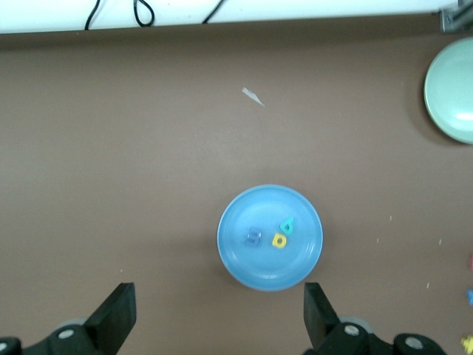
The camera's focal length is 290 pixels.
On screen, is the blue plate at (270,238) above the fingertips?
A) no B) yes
B
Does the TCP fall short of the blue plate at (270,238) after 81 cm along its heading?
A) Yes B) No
B
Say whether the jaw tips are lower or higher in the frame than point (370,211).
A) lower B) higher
A
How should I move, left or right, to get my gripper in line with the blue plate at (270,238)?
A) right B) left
A
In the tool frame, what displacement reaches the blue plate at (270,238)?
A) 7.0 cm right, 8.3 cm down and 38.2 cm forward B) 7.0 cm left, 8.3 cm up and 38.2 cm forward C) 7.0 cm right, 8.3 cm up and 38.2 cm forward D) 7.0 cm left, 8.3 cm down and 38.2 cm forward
A
